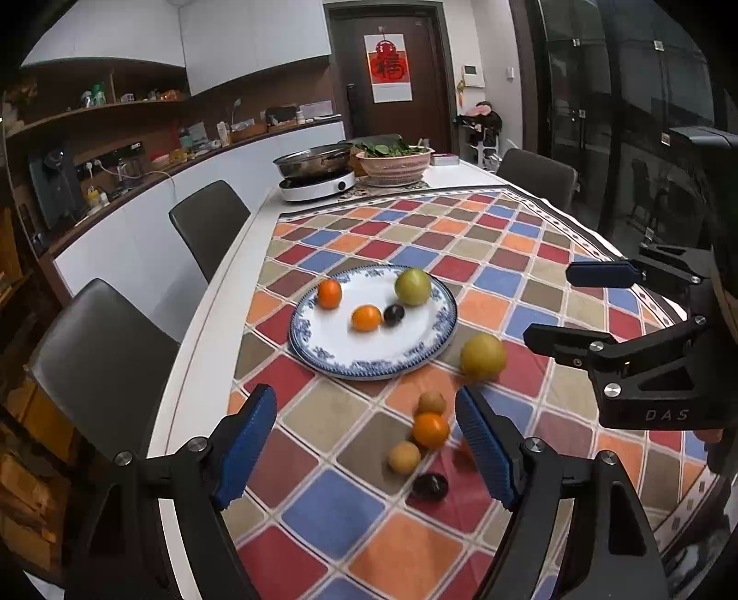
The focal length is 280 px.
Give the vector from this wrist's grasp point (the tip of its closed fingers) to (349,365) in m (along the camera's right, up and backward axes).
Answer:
(-0.017, -0.022, -0.177)

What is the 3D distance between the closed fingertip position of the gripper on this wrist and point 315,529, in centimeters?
16.2

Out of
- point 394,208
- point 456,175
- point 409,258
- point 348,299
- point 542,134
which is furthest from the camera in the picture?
point 542,134

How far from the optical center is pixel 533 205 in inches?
25.04

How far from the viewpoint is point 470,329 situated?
33.8 centimetres

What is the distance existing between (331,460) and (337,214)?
0.60 metres

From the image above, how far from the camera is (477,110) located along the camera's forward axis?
5.569 feet

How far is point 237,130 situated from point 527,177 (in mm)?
1922

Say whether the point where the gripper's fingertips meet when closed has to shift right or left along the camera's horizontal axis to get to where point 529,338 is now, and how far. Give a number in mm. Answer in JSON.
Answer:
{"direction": "right", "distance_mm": 92}

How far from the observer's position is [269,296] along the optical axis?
45.6 centimetres

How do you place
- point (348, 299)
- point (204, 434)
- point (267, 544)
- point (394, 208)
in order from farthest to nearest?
point (394, 208), point (348, 299), point (204, 434), point (267, 544)

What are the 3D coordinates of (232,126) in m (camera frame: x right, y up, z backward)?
(-1.002, 1.414, -1.622)

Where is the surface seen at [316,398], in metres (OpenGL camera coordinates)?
(-0.053, -0.090, -0.294)

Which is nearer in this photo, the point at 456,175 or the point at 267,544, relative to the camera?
the point at 267,544

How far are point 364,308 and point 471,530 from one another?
270 mm

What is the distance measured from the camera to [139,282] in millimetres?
809

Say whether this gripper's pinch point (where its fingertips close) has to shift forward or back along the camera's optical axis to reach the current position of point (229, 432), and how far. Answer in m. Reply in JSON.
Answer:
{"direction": "back", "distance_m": 0.049}

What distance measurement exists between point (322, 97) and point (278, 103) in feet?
1.11

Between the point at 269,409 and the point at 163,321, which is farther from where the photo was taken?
the point at 163,321

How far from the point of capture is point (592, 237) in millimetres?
485

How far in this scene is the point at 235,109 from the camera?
1.59m

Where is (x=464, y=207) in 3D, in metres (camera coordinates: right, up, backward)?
(0.246, 0.267, -0.647)

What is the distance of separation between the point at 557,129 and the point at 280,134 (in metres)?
1.91

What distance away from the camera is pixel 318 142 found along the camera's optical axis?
1684 mm

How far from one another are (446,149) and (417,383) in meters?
2.53

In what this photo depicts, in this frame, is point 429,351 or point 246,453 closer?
point 246,453

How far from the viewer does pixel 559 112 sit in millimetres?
1184
